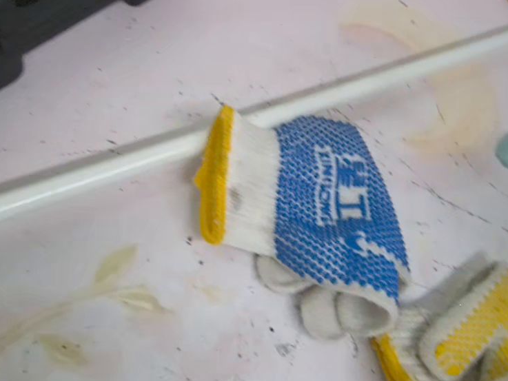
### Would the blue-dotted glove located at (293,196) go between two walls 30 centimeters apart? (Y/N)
Y

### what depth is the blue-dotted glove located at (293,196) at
Approximately 27.6 centimeters

